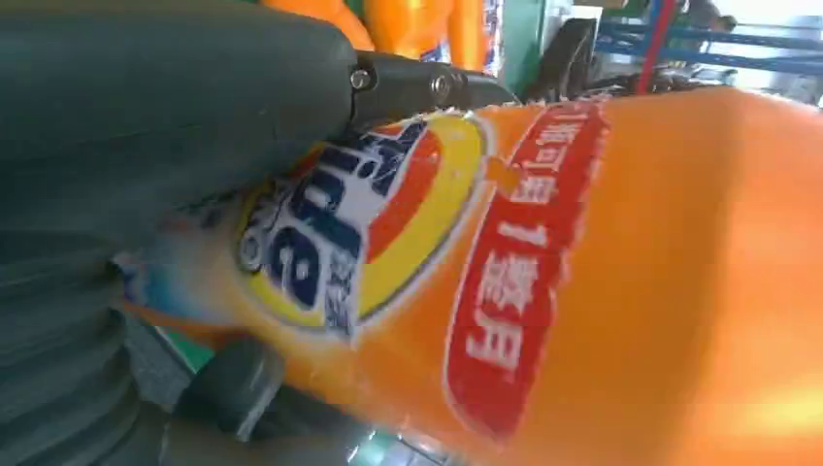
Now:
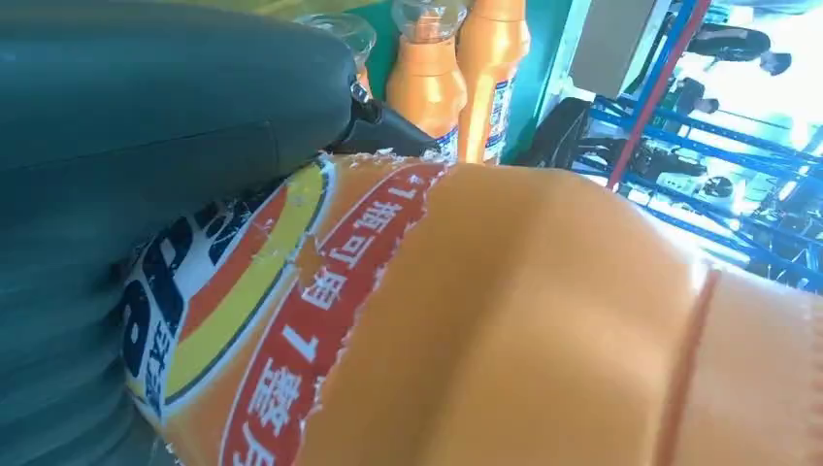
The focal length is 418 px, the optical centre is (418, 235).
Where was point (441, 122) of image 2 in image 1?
[427, 31]
